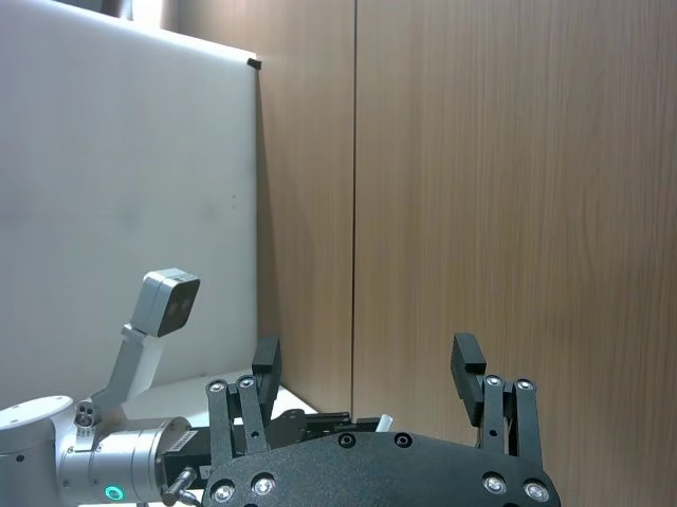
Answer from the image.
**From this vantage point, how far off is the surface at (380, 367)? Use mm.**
591 mm

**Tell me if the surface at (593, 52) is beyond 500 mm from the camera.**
no

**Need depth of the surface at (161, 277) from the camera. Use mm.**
281 mm

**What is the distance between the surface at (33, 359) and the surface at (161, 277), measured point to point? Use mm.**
587 mm

